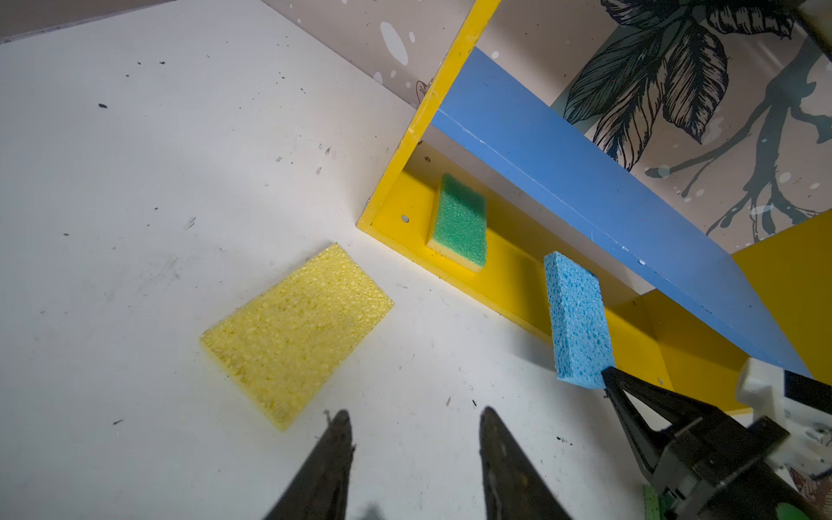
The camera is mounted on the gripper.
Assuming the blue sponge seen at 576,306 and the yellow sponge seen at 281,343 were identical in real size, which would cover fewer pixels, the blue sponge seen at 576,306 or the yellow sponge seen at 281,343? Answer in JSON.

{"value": "the blue sponge"}

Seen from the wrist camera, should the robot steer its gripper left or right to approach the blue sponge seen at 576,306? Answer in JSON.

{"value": "right"}

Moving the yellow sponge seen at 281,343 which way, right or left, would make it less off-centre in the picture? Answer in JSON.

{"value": "right"}

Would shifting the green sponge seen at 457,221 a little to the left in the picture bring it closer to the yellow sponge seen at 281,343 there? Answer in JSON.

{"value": "yes"}

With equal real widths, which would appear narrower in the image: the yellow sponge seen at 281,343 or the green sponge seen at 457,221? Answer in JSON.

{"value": "the green sponge"}

